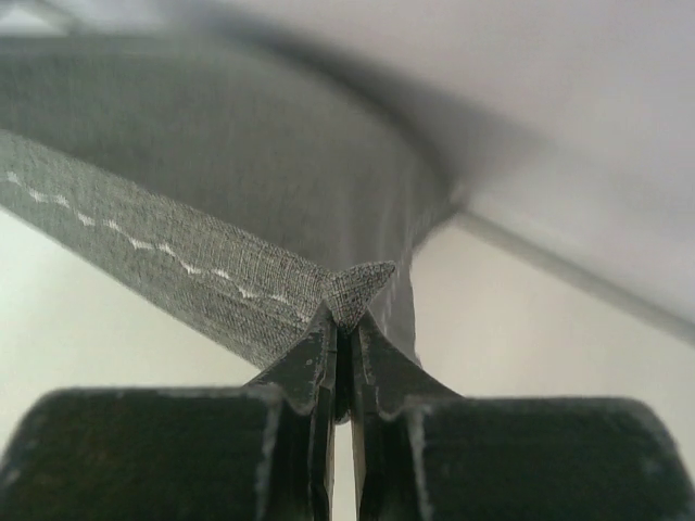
How far does the spot at (576, 348) lie from the point of view of this shot, in centimeters? Number only.
Answer:
46.1
Measure how far the spot at (576, 348) and the spot at (247, 156) are from each other. [centimeters] Number only.
Answer:
39.5
Is the spot at (590, 135) or the spot at (439, 263) the nearer one?
Answer:
spot at (590, 135)
The spot at (247, 156) further away than the spot at (87, 370)?
Answer:
No
How far away does the spot at (639, 155) sit from the point where this was shot, in centimeters? Number only.
Answer:
35.2
